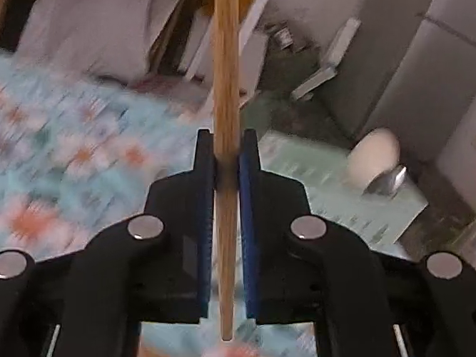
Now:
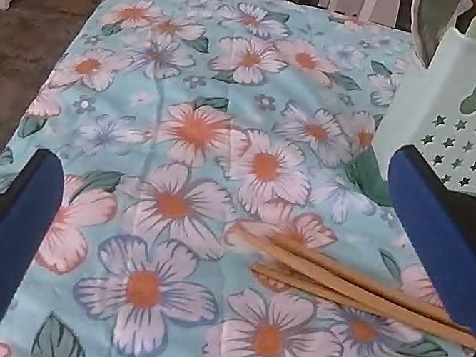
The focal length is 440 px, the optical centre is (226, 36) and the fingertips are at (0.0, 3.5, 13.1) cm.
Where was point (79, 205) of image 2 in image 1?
out of view
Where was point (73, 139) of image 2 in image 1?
out of view
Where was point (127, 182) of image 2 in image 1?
out of view
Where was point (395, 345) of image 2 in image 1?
out of view
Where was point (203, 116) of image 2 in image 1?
[36, 209]
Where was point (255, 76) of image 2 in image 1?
[86, 172]
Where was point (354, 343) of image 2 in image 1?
out of view
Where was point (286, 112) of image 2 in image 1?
[109, 207]
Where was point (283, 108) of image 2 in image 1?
[107, 203]
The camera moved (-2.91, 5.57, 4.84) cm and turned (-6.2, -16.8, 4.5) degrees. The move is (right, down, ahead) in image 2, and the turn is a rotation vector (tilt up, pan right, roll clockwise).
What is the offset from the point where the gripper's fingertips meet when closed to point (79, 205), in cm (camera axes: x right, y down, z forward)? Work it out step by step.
In image 1: out of view, so can't triangulate
Estimated depth ≈ 21.2 cm
Right of the camera ≈ -7.8 cm
Down from the camera ≈ 9.0 cm
Offset = (right, down, depth) − fingertips = (-7.8, 9.0, 21.2) − (0.0, 3.5, 13.1) = (-7.8, 5.5, 8.1) cm
Between the fingers? no
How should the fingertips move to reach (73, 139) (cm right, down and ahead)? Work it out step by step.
In image 1: out of view, so can't triangulate
Estimated depth ≈ 27.7 cm
Right of the camera ≈ -10.3 cm
Down from the camera ≈ 6.9 cm
Offset = (right, down, depth) − fingertips = (-10.3, 6.9, 27.7) − (0.0, 3.5, 13.1) = (-10.3, 3.4, 14.6) cm
Between the fingers? no
